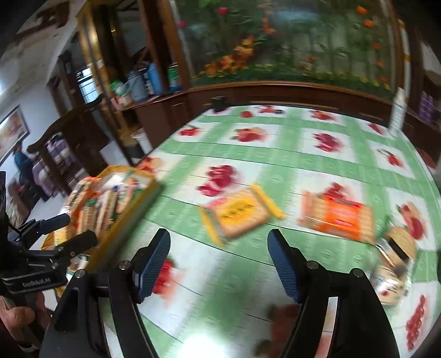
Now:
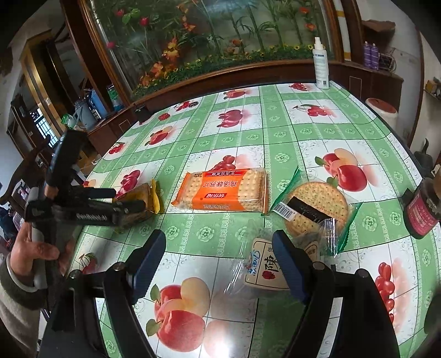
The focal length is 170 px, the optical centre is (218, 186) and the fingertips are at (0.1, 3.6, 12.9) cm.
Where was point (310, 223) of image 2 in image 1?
[398, 259]
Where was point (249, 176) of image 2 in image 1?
[364, 212]
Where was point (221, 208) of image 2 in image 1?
[342, 235]
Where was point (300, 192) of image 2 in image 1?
[394, 234]
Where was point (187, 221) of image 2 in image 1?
[308, 241]
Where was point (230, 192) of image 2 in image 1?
[352, 222]
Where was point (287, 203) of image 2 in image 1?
[388, 242]
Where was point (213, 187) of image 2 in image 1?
[338, 213]
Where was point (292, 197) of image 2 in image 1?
[389, 236]
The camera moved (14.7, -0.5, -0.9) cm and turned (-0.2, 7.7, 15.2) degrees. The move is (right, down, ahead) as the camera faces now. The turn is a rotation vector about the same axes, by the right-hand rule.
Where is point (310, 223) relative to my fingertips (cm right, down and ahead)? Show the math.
Match in image 1: (398, 259)
Lens distortion: too large to triangulate
Depth by eye ≈ 15.0 cm
Right of the camera ≈ 9.2 cm
Down from the camera ≈ 3.7 cm
From the fingertips = (right, down, depth) - fingertips = (9.2, 3.7, 15.0) - (0.1, 3.6, 12.9) = (9.1, 0.1, 2.1) cm
Would the fingertips close on that exact spot? no
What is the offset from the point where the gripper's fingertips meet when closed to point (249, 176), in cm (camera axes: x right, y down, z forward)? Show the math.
Match in image 1: (364, 212)
Lens distortion: too large to triangulate
Depth by eye ≈ 20.8 cm
Right of the camera = (x - centre x) * depth / focal length = (249 - 218) * 20.8 / 170 = 3.8 cm
Down from the camera = (y - centre y) * depth / focal length = (176 - 186) * 20.8 / 170 = -1.2 cm
From the fingertips = (right, down, depth) - fingertips = (3.8, -1.2, 20.8) - (0.1, 3.6, 12.9) = (3.7, -4.8, 7.9) cm
Would the fingertips close on that exact spot? no
